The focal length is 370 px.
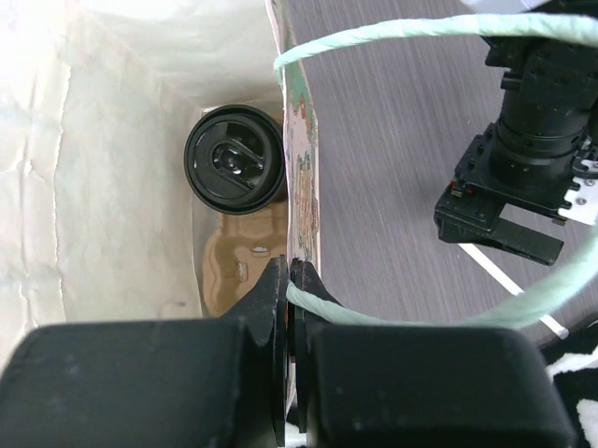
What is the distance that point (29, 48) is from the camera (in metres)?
0.19

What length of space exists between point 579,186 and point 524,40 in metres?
0.15

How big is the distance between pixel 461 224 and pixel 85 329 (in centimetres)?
32.2

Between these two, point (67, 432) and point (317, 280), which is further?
point (317, 280)

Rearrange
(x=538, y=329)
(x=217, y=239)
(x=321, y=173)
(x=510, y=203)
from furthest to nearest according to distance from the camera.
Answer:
1. (x=538, y=329)
2. (x=321, y=173)
3. (x=217, y=239)
4. (x=510, y=203)

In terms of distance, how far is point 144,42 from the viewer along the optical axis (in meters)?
0.24

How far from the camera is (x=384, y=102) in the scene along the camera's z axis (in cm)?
44.7

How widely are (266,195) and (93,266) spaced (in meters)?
0.13

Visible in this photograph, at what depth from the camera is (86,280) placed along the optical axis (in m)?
0.22

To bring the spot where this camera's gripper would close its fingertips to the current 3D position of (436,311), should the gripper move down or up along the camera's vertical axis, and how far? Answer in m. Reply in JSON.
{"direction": "down", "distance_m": 0.092}

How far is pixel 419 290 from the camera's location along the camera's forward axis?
45.3cm

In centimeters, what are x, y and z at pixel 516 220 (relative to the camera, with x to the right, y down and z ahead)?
(28.1, -0.4, 47.3)

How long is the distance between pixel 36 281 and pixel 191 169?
0.14m

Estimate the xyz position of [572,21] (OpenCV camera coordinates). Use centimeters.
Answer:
(11.6, -8.7, 15.5)

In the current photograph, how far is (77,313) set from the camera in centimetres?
21.4

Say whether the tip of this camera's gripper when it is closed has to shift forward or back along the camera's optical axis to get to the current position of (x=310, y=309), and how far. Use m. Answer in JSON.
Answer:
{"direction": "back", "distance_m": 0.058}

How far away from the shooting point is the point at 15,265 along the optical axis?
7.14 inches

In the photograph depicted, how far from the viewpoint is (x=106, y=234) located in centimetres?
24.4

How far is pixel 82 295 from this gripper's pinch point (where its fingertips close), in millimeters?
149

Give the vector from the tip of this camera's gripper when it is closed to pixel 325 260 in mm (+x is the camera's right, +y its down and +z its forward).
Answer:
(32, 26, 279)

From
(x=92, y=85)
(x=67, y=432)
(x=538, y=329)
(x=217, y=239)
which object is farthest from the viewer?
(x=538, y=329)

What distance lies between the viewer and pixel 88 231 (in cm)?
22.9

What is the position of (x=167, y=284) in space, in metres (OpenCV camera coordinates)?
(-0.113, 0.051, 0.309)

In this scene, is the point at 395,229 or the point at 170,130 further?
the point at 395,229

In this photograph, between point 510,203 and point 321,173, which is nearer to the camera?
point 510,203

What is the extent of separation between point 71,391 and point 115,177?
25.4 cm

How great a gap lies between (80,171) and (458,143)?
42.3cm
